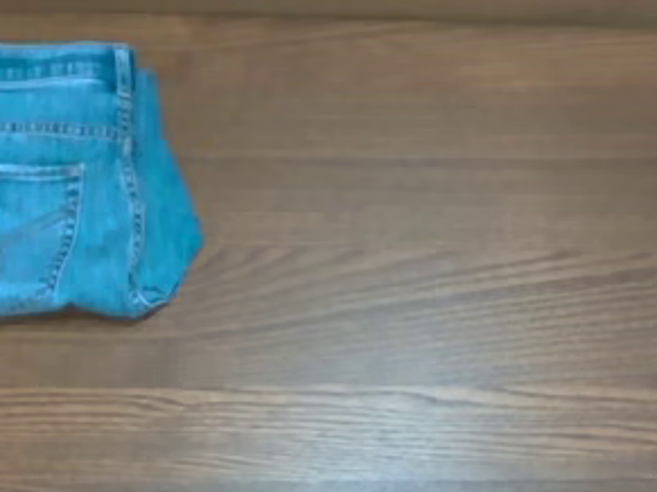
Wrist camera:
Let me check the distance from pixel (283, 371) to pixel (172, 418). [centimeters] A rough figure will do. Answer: It's about 9 cm.
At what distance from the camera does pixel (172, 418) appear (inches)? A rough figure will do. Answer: The depth is 22 in.
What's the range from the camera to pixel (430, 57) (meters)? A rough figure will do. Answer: Roughly 0.73 m from the viewpoint.
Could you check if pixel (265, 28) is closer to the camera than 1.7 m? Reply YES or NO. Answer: YES.
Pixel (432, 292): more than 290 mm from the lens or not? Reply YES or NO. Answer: YES.
